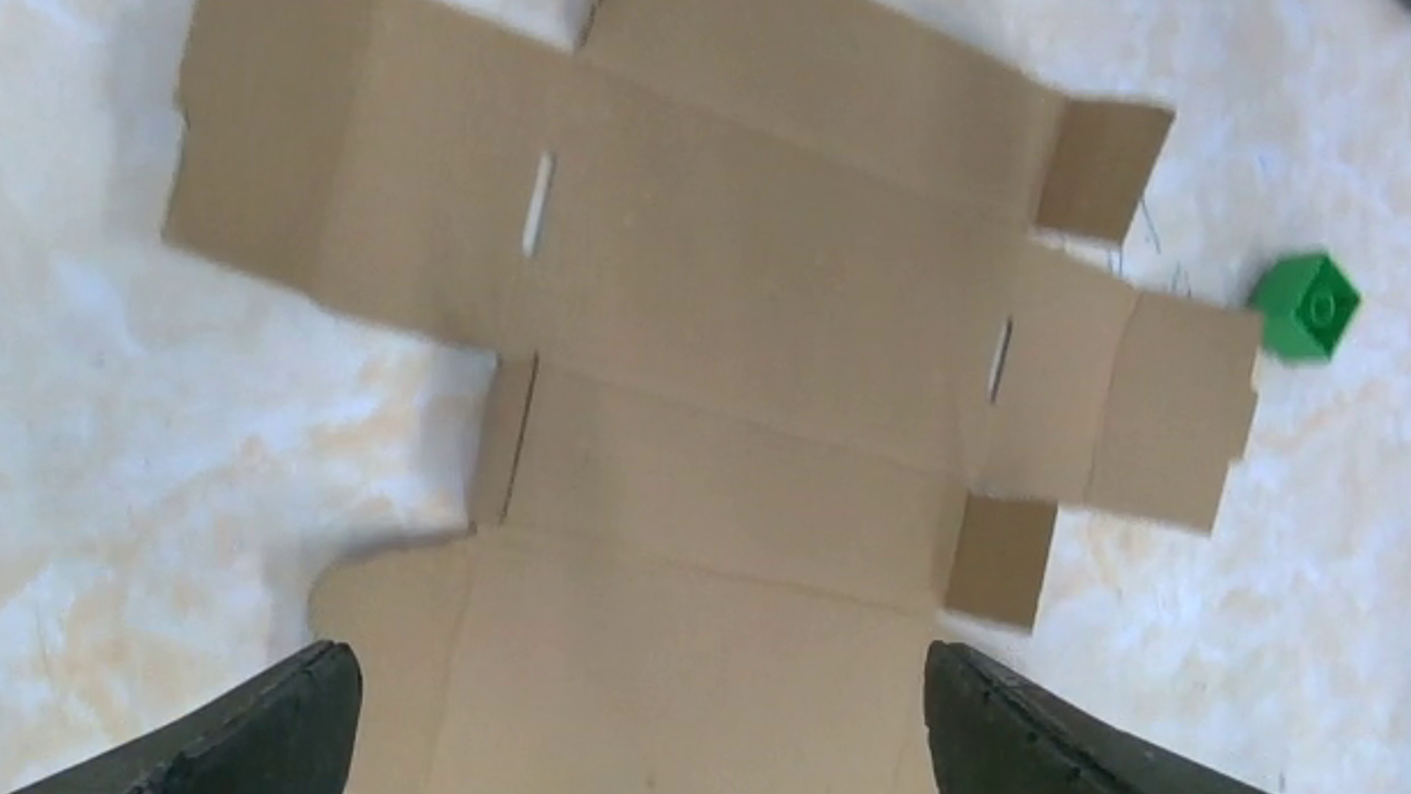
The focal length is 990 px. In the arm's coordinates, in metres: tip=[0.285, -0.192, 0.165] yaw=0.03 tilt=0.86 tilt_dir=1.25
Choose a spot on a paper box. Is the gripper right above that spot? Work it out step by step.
Paper box: pixel (712, 207)
Spot straight below the gripper: (446, 568)
Gap right in the picture ≈ 0.083 m
Gap up in the picture ≈ 0.110 m
Picture right, in the arm's axes = (cos(yaw), sin(yaw)) = (cos(0.03), sin(0.03)) = (1.000, 0.030)
Picture up, in the arm's axes = (-sin(yaw), cos(yaw)) = (-0.030, 1.000)
Move = gap right * picture right + gap up * picture up = 0.083 * (1.000, 0.030) + 0.110 * (-0.030, 1.000) = (0.080, 0.112) m
Goal = tip + move = (0.285, -0.192) + (0.080, 0.112) = (0.365, -0.080) m
Distance to move = sqrt(0.080^2 + 0.112^2) = 0.138 m
Lined up (within 0.02 m)? 0.138 >= 0.02, so no
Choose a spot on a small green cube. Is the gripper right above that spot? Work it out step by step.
Small green cube: pixel (1306, 297)
Spot straight below the gripper: (446, 568)
Gap right in the picture ≈ 0.333 m
Gap up in the picture ≈ 0.095 m
Picture right, in the arm's axes = (cos(yaw), sin(yaw)) = (cos(0.03), sin(0.03)) = (1.000, 0.030)
Picture up, in the arm's axes = (-sin(yaw), cos(yaw)) = (-0.030, 1.000)
Move = gap right * picture right + gap up * picture up = 0.333 * (1.000, 0.030) + 0.095 * (-0.030, 1.000) = (0.330, 0.105) m
Goal = tip + move = (0.285, -0.192) + (0.330, 0.105) = (0.615, -0.087) m
Distance to move = sqrt(0.330^2 + 0.105^2) = 0.346 m
Lined up (within 0.02 m)? 0.346 >= 0.02, so no
